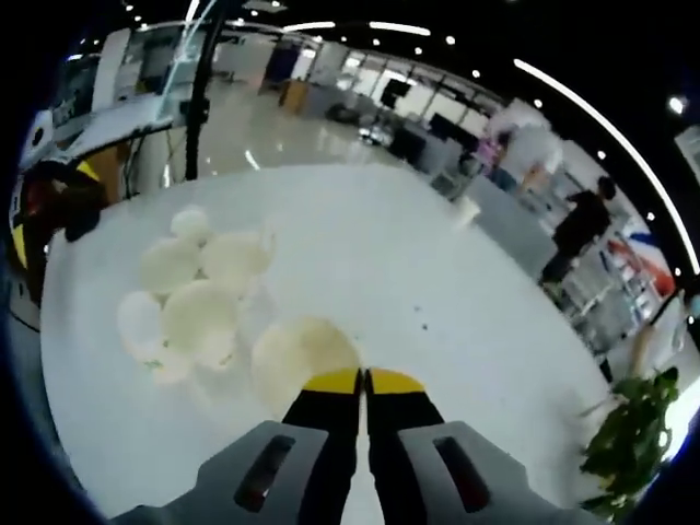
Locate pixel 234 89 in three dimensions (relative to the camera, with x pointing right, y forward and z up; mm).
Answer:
(-2902, 3539, 4046)

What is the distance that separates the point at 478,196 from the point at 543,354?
2.041ft

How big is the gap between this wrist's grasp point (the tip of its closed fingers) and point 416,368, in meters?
0.200

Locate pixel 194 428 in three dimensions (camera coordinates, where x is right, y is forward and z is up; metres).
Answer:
(-0.166, 0.141, -0.162)

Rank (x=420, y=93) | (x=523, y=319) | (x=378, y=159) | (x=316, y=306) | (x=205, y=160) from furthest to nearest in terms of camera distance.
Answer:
1. (x=420, y=93)
2. (x=378, y=159)
3. (x=205, y=160)
4. (x=523, y=319)
5. (x=316, y=306)

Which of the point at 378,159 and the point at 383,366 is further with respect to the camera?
the point at 378,159

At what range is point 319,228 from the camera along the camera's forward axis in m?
0.427

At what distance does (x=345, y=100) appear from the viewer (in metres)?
4.012

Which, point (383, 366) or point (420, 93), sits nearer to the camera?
point (383, 366)

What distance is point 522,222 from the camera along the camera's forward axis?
0.712 metres

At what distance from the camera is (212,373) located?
191mm

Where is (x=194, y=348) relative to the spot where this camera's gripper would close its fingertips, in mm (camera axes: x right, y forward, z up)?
(-142, 11, -10)

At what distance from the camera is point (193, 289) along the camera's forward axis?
0.541 ft

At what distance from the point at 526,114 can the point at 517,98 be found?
0.374 meters

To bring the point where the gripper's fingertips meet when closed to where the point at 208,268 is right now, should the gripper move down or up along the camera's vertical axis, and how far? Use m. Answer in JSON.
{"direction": "up", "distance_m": 0.053}

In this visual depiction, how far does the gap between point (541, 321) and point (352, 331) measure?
0.616 meters

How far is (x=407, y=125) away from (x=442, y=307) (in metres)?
4.498

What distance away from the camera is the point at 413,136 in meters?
3.612

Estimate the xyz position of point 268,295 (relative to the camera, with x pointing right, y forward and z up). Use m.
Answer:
(-0.123, 0.288, -0.040)

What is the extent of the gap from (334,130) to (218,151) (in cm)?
258.1

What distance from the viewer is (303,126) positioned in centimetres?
365.7

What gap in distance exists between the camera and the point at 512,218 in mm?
733

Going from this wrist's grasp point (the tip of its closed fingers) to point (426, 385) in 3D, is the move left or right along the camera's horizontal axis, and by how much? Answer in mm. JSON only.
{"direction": "right", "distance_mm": 77}

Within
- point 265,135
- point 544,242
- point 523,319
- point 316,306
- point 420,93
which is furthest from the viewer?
point 420,93

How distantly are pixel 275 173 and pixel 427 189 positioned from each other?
0.587m

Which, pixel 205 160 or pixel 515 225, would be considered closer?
pixel 515 225

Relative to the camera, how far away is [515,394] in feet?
1.028
